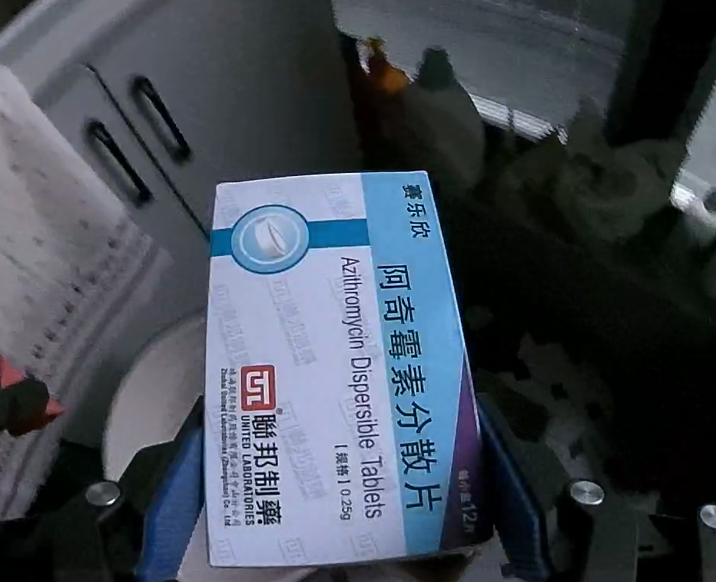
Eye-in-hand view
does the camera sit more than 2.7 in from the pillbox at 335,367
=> Yes
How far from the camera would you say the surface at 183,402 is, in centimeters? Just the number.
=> 45.2
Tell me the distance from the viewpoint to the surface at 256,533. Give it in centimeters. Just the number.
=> 9.2
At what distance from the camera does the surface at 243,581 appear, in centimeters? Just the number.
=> 31.7
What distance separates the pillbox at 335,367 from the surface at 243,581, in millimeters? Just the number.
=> 311
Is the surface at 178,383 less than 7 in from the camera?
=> No
